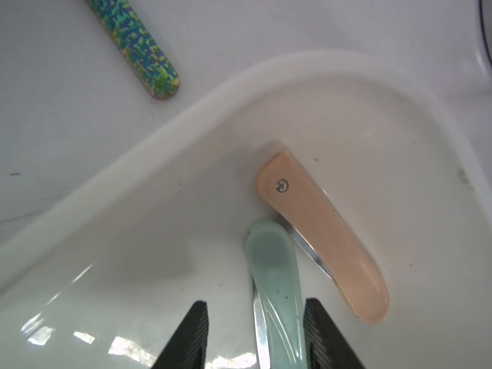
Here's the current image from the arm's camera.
The forward offset of the peach knife at (319, 239) from the gripper's fingertips along the gripper's pointing direction is 30 mm.
In the gripper's frame, the peach knife at (319, 239)'s up/down displacement from the approach line is 6 mm up.
Compared with the fingertips, the peach knife at (319, 239) sits off to the side by 36 mm right.
The side of the gripper that the mint-green knife at (279, 292) is on is the right.
Measured from the camera, the mint-green knife at (279, 292) is 113 mm away.
